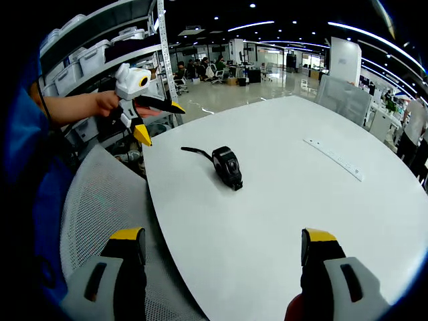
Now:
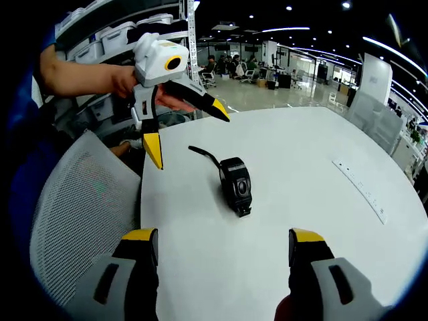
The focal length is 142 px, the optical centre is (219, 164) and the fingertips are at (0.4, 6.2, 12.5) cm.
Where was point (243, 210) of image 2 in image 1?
[236, 184]
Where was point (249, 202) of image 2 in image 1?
[240, 178]
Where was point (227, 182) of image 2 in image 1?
[220, 165]
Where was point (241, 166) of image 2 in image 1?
[229, 151]
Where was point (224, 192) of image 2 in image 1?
[219, 175]
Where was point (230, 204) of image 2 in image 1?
[225, 182]
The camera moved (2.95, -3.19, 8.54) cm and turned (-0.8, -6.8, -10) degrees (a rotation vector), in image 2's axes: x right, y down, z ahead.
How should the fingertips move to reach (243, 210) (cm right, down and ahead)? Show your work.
Same point in image 1: (236, 184)
Lens distortion: too large to triangulate
Estimated depth ~ 25.8 cm
Right of the camera ~ 4.5 cm
Down from the camera ~ 8.8 cm
From the fingertips = (right, down, depth) - fingertips = (4.5, 8.8, 25.8) - (0.4, 6.2, 12.5) = (4.1, 2.6, 13.3) cm
Between the fingers? no
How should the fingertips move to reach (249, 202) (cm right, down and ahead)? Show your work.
Same point in image 1: (240, 178)
Lens distortion: too large to triangulate
Estimated depth ~ 25.8 cm
Right of the camera ~ 5.6 cm
Down from the camera ~ 7.3 cm
From the fingertips = (right, down, depth) - fingertips = (5.6, 7.3, 25.8) - (0.4, 6.2, 12.5) = (5.2, 1.1, 13.3) cm
Between the fingers? no
